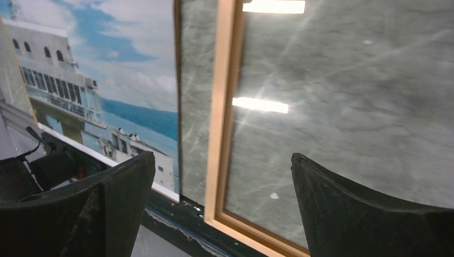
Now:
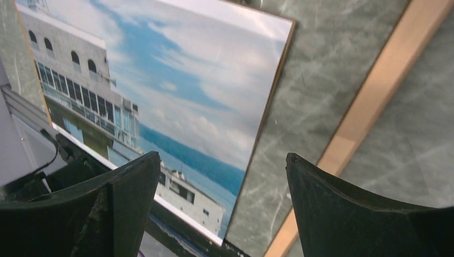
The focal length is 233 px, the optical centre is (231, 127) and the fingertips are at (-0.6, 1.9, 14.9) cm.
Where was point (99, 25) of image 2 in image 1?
[59, 17]
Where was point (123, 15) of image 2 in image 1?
[74, 3]
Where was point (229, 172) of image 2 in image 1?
[168, 119]
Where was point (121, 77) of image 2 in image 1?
[81, 58]
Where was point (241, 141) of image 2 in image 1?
[168, 84]
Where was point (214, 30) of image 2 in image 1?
out of view
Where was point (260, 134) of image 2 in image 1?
[180, 75]
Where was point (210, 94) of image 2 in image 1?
[140, 50]
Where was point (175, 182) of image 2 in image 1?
[134, 146]
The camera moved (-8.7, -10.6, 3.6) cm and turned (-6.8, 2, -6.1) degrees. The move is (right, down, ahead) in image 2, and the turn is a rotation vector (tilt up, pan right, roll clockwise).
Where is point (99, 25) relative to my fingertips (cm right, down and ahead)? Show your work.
Match in image 1: (59, 17)
Lens distortion: small
With the camera's turn undone = (59, 17) rotated by (6.8, -2, 6.1) degrees = (48, -43)
Parallax in y = -43 - 25 = -68 px
Pixels from centre = -43 - 127 = -170 px
Depth = (focal length * move down - pixels from centre * move ahead) / parallax = (233 * (-10.6) - (-170) * 3.6) / (-68) = (-2469.8 - (-612)) / (-68) = -1857.8 / (-68) = 27.3 cm
Right of the camera: about -15.6 cm
Down from the camera: about -12.1 cm
From the fingertips = (right, down, depth) - fingertips = (-15.6, -12.1, 27.3) - (-0.6, 1.9, 14.9) = (-15.0, -14.0, 12.4) cm
Is that point where the fingertips would close? no
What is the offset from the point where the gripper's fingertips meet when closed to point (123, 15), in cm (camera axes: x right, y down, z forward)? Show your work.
Match in image 1: (74, 3)
Lens distortion: small
With the camera's turn undone = (74, 3) rotated by (6.8, -2, 6.1) degrees = (66, -58)
Parallax in y = -58 - 15 = -73 px
Pixels from centre = -58 - 127 = -185 px
Depth = (focal length * move down - pixels from centre * move ahead) / parallax = (233 * (-10.6) - (-185) * 3.6) / (-73) = (-2469.8 - (-666)) / (-73) = -1803.8 / (-73) = 24.7 cm
Right of the camera: about -11.6 cm
Down from the camera: about -12.0 cm
From the fingertips = (right, down, depth) - fingertips = (-11.6, -12.0, 24.7) - (-0.6, 1.9, 14.9) = (-11.0, -13.9, 9.8) cm
Is that point where the fingertips would close? no
